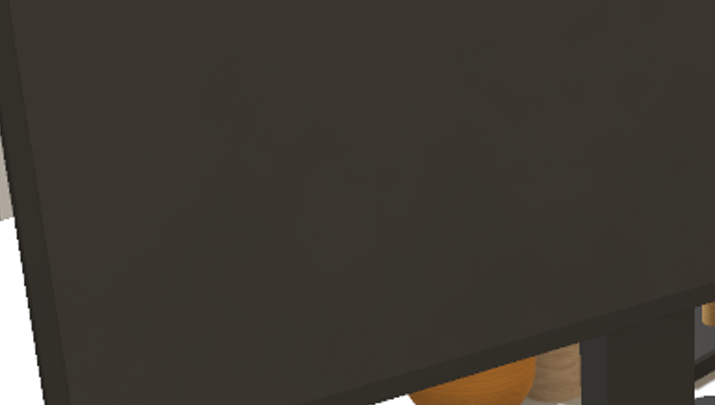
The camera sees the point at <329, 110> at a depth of 72cm.
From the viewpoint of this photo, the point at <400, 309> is 76cm away.
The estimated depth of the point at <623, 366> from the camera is 84cm.
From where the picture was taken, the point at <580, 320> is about 81cm away.
